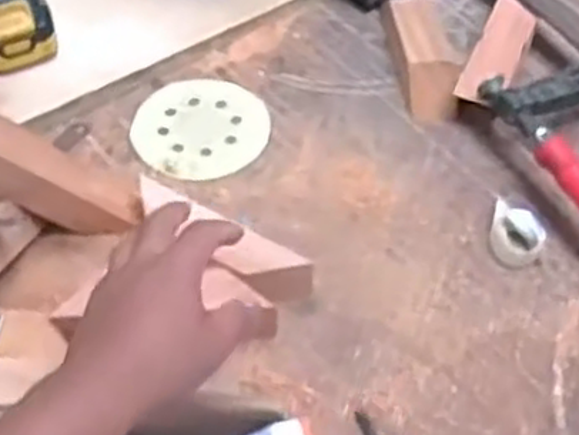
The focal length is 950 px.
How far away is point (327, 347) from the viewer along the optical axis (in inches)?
27.29

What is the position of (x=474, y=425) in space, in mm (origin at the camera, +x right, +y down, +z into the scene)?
(126, 142, 657)

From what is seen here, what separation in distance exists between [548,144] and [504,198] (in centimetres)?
5.7

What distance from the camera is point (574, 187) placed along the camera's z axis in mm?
722

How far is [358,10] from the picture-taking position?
0.94m

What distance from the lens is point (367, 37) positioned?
0.91m

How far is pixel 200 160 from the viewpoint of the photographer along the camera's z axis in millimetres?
811

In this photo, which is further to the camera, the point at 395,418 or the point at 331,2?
the point at 331,2

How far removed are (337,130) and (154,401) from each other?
40.4 centimetres

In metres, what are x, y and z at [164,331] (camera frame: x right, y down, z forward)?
(-0.066, 0.060, 0.496)

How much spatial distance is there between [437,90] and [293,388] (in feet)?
1.03

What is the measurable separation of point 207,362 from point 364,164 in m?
0.32

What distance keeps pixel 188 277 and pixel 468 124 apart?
1.321 ft

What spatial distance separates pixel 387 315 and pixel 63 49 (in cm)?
40.1

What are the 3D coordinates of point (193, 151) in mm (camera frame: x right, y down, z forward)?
(-84, -57, 817)

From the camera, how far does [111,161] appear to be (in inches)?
32.15

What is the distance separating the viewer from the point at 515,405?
66.9 cm

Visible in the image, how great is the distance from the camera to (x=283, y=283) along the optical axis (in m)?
0.71

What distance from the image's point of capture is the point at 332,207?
773 millimetres
